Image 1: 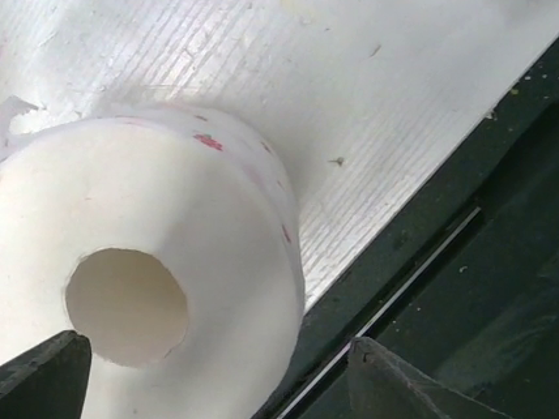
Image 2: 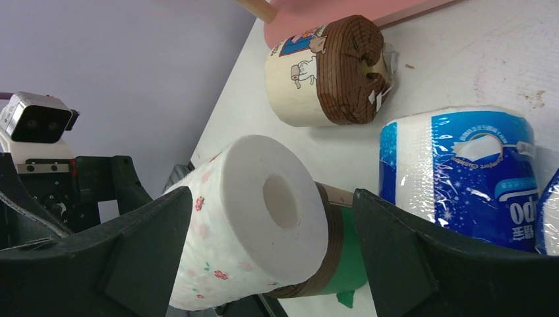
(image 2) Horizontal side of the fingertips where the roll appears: right
